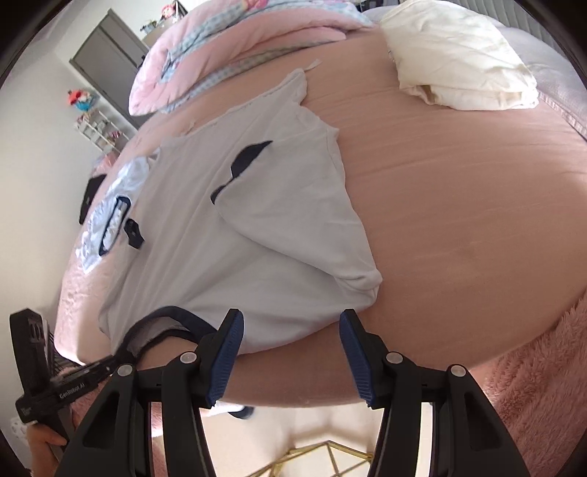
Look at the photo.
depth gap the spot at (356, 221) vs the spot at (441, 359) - 5.1 cm.
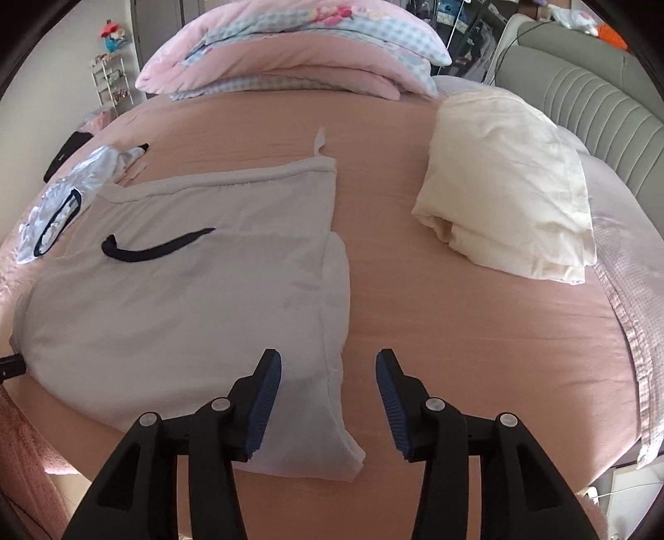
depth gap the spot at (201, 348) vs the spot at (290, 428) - 2.9 cm.
